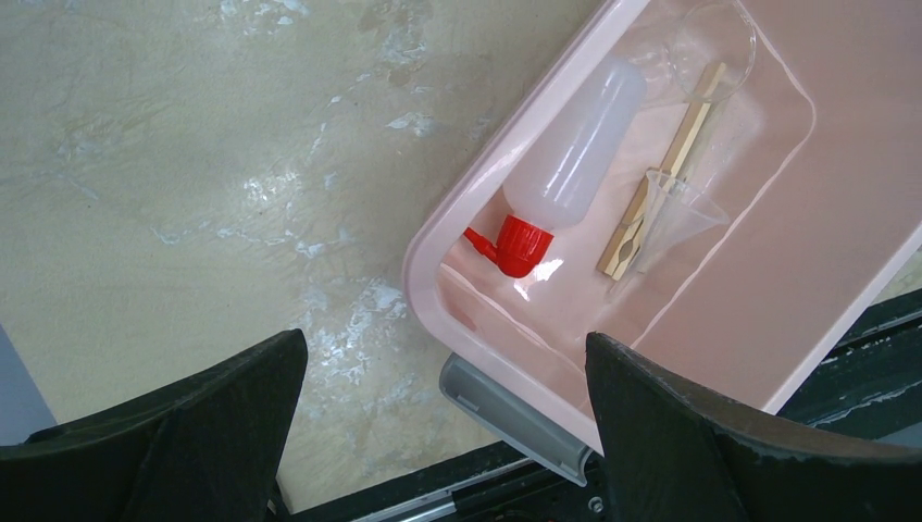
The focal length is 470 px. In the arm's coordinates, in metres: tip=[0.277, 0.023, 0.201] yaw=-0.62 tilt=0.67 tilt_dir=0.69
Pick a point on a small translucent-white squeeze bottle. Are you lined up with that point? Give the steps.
Small translucent-white squeeze bottle: at (551, 184)
Going straight down, the gripper lands at: (426, 301)
Offset right in the picture: about 0.091 m
Offset up in the picture: about 0.045 m
Picture right, in the arm's axes = (cos(yaw), sin(yaw)) = (cos(-0.62), sin(-0.62)) = (0.814, -0.581)
Picture up, in the arm's axes = (-sin(yaw), cos(yaw)) = (0.581, 0.814)
Move = offset right * picture right + offset up * picture up = 0.091 * (0.814, -0.581) + 0.045 * (0.581, 0.814) = (0.100, -0.016) m
Target = tip + move = (0.277, 0.023) + (0.100, -0.016) = (0.377, 0.007) m
Length of the move = sqrt(0.100^2 + (-0.016)^2) = 0.101 m
Lined up (within 0.02 m)? 0.101 >= 0.02, so no
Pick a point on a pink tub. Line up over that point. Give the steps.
Pink tub: at (737, 312)
Going straight down, the gripper lands at: (426, 301)
Offset right in the picture: about 0.207 m
Offset up in the picture: about -0.034 m
Picture right, in the arm's axes = (cos(yaw), sin(yaw)) = (cos(-0.62), sin(-0.62)) = (0.814, -0.581)
Picture up, in the arm's axes = (-sin(yaw), cos(yaw)) = (0.581, 0.814)
Move = offset right * picture right + offset up * picture up = 0.207 * (0.814, -0.581) + (-0.034) * (0.581, 0.814) = (0.149, -0.148) m
Target = tip + move = (0.277, 0.023) + (0.149, -0.148) = (0.426, -0.125) m
Length of the move = sqrt(0.149^2 + (-0.148)^2) = 0.210 m
Lined up to begin with (within 0.02 m)? 0.210 >= 0.02, so no
